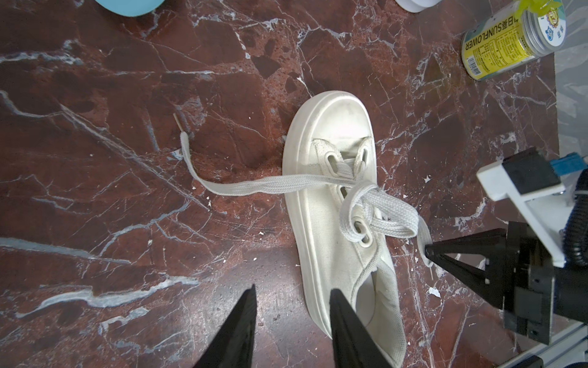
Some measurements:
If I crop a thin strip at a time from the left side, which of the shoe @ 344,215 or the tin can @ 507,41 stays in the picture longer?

the tin can

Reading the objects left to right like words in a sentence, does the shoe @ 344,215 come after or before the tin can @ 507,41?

before

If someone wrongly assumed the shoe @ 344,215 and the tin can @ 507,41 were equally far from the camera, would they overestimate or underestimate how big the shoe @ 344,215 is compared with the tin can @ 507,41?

overestimate

